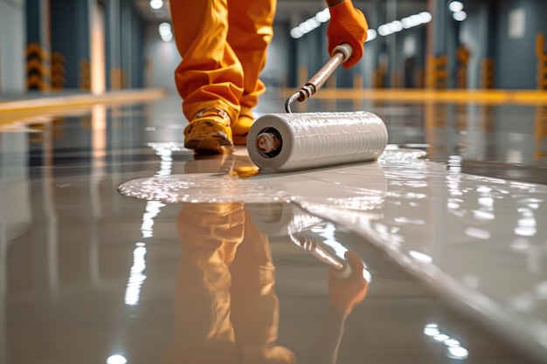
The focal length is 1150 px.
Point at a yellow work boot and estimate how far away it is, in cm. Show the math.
Position in the image: (209, 132)
Endpoints: (184, 146), (229, 120)
Size in the image = sqrt((229 - 184)^2 + (146 - 120)^2) = 52 px
Real size ≈ 10.4 cm
Distance from the camera = focal length * real size / size in the image = 1150 * 10.4 / 52 = 230.0 cm
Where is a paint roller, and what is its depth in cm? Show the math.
Position in the image: (316, 131)
Endpoints: (248, 148), (377, 117)
Size in the image = sqrt((377 - 248)^2 + (148 - 117)^2) = 133 px
Real size ≈ 23.4 cm
Distance from the camera = focal length * real size / size in the image = 1150 * 23.4 / 133 = 202.3 cm
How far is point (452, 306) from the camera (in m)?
1.246
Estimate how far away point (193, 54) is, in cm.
241.0
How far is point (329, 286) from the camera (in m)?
1.294
